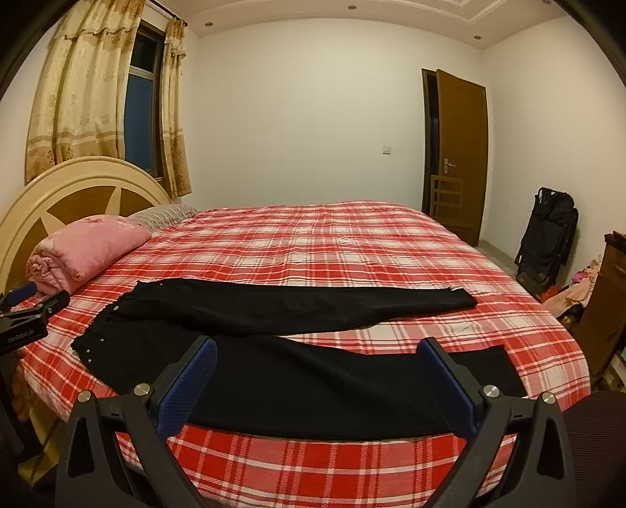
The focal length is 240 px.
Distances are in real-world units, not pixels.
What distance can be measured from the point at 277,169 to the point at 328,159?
52.6 centimetres

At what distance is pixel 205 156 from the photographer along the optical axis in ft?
7.128

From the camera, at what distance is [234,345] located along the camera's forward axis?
379 millimetres

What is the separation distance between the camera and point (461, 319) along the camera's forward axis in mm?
421

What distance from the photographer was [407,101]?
1939 millimetres

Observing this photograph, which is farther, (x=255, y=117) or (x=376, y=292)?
(x=255, y=117)

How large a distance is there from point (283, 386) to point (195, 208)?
151.3 centimetres

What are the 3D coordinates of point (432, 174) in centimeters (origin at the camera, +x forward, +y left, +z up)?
(218.1, -123.0, 99.9)

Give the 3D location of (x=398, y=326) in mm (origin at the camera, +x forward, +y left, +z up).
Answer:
(427, -157, -109)

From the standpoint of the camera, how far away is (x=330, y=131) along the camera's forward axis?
2113mm

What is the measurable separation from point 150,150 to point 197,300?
5.909 feet

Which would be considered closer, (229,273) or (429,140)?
(229,273)

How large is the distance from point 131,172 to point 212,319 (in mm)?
1515

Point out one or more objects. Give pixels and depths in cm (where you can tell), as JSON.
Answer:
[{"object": "brown door", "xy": [458, 156], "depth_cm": 199.1}, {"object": "black folded stroller", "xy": [548, 238]}]

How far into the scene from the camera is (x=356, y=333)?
415 millimetres

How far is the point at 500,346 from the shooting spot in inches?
12.96

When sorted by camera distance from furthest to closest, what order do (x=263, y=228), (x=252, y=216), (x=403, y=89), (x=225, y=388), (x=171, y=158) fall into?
(x=403, y=89)
(x=171, y=158)
(x=252, y=216)
(x=263, y=228)
(x=225, y=388)

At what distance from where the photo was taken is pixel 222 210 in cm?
153.5
